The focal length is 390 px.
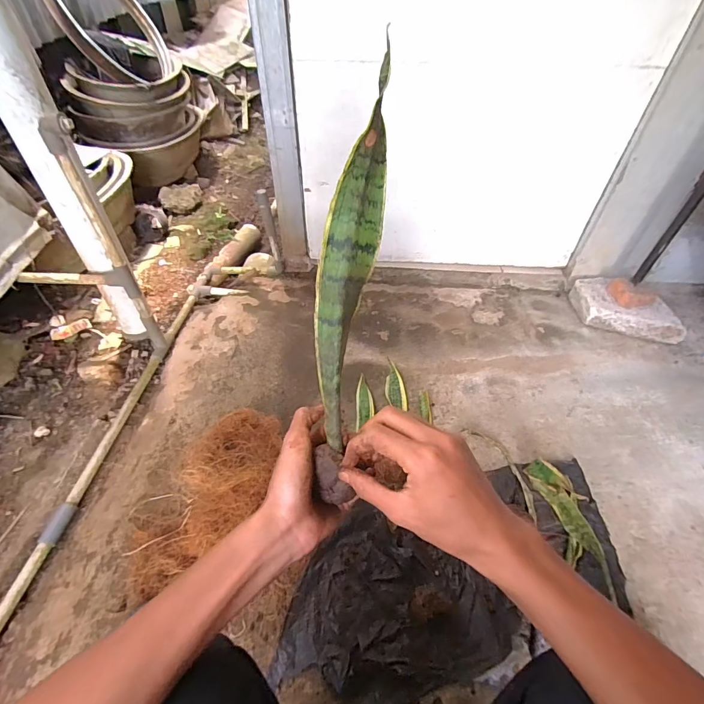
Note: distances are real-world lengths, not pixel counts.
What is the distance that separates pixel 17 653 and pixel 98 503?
0.766ft

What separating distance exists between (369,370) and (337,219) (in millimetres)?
718

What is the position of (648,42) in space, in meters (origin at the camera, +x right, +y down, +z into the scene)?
(0.616, -0.643, 0.805)

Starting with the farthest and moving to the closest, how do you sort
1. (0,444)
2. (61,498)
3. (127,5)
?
1. (127,5)
2. (0,444)
3. (61,498)

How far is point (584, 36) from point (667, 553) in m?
1.066

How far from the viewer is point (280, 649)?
598 mm

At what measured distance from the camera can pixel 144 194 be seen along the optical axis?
5.127 feet

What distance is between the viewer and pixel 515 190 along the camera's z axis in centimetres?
111.5

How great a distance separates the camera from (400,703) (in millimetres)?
549

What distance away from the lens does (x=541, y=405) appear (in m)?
0.927

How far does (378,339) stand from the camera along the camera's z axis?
108.5 cm

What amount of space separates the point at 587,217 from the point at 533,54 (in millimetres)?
441

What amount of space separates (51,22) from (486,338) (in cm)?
177.9

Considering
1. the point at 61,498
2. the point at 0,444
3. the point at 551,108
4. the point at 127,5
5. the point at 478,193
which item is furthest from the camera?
the point at 127,5

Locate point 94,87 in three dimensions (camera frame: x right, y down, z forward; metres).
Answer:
(-0.922, -0.948, 1.388)

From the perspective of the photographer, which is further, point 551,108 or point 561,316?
point 561,316

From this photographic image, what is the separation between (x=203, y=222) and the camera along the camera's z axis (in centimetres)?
148.9

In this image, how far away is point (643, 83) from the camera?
2.816 feet

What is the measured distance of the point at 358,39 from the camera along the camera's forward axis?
837mm

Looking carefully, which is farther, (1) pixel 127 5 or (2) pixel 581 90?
(1) pixel 127 5

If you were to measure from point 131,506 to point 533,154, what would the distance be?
1.271 metres

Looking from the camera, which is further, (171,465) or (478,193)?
(478,193)

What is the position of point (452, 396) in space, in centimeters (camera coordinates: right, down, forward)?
(24.5, 10.7, 94.5)
